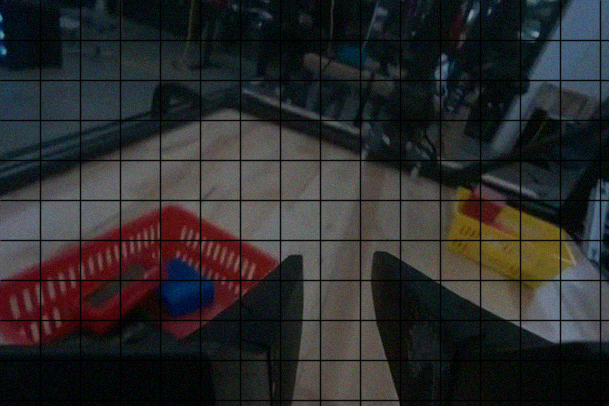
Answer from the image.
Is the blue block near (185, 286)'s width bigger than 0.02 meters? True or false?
true
